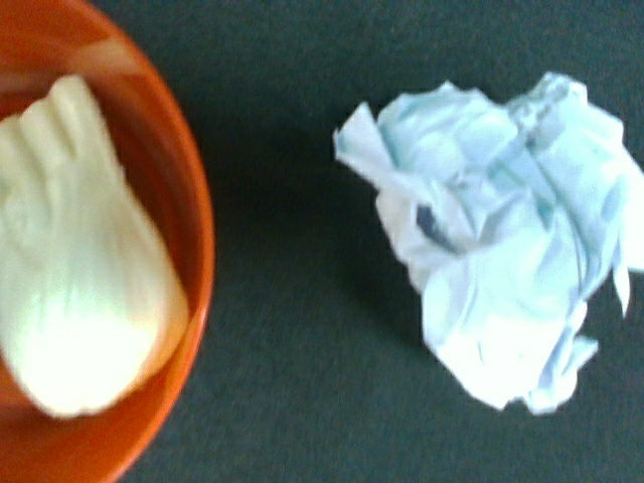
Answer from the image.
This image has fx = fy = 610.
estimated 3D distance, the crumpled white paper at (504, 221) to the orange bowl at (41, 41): 0.113 m.
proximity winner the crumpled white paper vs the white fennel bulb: The crumpled white paper.
